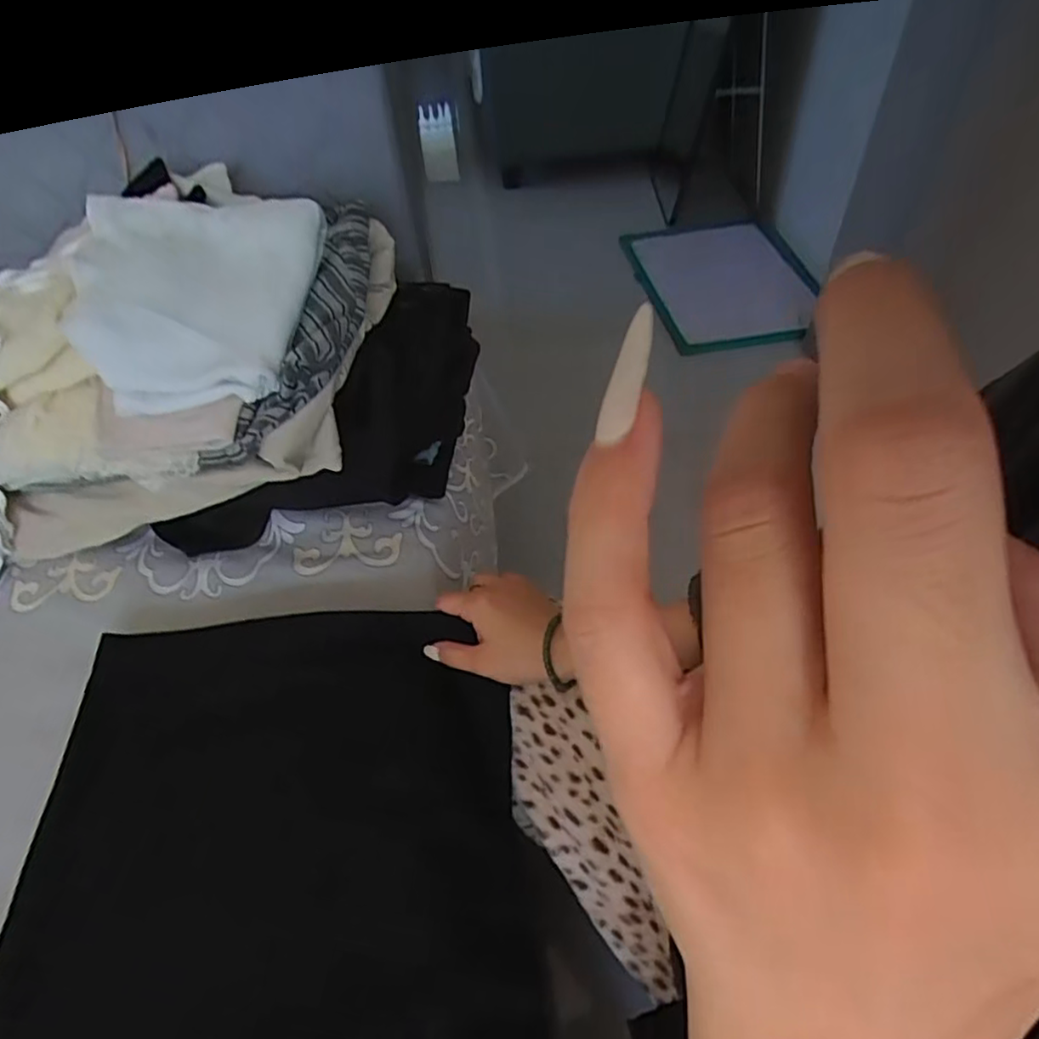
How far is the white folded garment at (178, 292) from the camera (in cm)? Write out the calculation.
Endpoints: (70, 269), (317, 269)
Physical size ≈ 21.0 cm
Apparent size = 317 - 70 = 247 px
Focal length ≈ 660 px
Distance from the camera = focal length * physical size / apparent size = 660 * 21.0 / 247 = 56.1 cm
